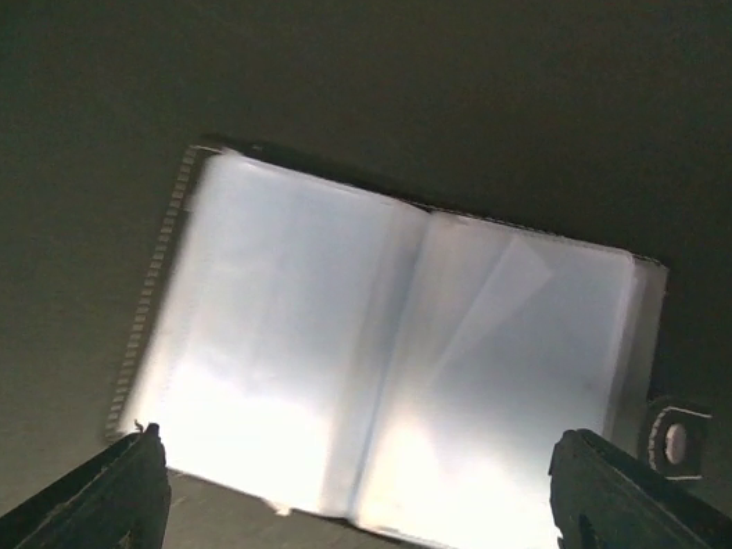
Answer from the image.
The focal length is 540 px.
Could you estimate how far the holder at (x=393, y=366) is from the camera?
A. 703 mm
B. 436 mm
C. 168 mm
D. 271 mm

C

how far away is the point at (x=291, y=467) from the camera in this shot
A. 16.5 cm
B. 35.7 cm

A

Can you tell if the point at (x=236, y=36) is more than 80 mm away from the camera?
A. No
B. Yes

B

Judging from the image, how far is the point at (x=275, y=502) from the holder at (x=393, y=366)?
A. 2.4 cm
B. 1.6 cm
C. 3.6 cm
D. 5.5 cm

D

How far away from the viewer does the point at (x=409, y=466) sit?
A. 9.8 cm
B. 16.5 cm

B

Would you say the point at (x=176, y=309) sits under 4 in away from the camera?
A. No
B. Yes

A

